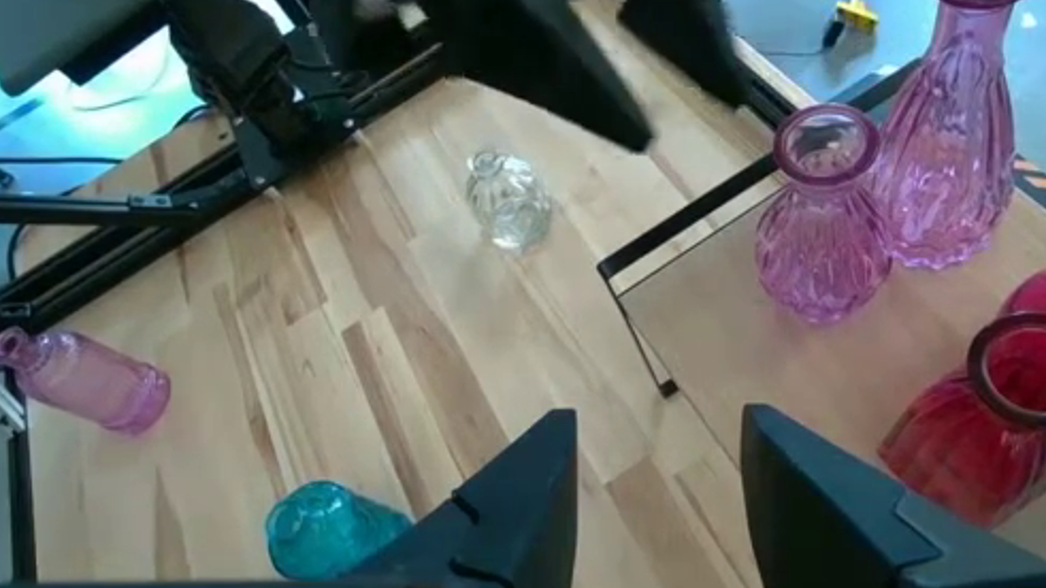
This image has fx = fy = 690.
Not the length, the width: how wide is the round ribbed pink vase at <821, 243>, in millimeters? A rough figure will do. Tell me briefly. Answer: Something like 47mm.
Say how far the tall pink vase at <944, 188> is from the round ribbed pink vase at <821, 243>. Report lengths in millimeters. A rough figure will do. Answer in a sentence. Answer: They're about 60mm apart.
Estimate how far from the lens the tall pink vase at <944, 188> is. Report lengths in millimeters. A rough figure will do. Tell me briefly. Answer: Around 298mm.
